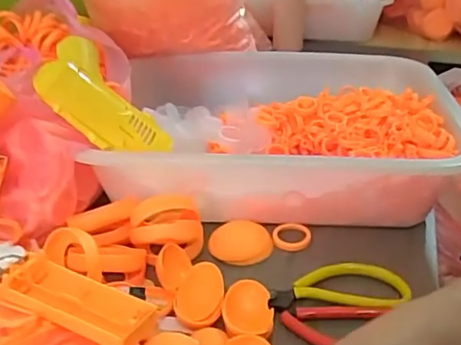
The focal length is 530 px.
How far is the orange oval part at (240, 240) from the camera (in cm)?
47.9
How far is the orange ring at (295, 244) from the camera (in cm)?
49.3
